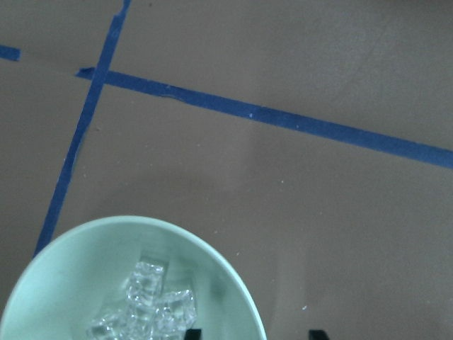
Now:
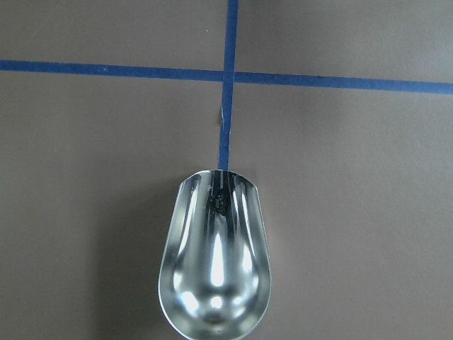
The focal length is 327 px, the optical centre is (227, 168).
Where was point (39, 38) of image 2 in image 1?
[439, 110]
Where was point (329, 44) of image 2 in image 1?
out of view
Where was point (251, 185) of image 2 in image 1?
out of view
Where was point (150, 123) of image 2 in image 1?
out of view
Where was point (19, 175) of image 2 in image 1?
[354, 326]
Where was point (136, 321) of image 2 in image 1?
out of view
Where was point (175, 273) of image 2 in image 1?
out of view
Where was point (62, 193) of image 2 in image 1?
out of view
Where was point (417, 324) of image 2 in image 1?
out of view
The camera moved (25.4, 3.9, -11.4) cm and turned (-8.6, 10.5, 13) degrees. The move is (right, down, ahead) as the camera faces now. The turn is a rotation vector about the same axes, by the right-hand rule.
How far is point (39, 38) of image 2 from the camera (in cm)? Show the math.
Same point in image 1: (439, 110)
Lens distortion: small
With the camera's turn undone = (439, 110) rotated by (8.6, -10.5, -13) degrees = (348, 27)
Disparity in x = 348 - 39 = 309 px
Pixels from centre = 348 - 227 = 121 px
Depth = (focal length * move right - pixels from centre * move ahead) / disparity = (327 * 25.4 - 121 * (-11.4)) / 309 = (8305.8 - (-1379.4)) / 309 = 9685.2 / 309 = 31.3 cm
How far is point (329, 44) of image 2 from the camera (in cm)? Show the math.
Same point in image 1: out of view, so can't triangulate
Depth ≈ 31.1 cm
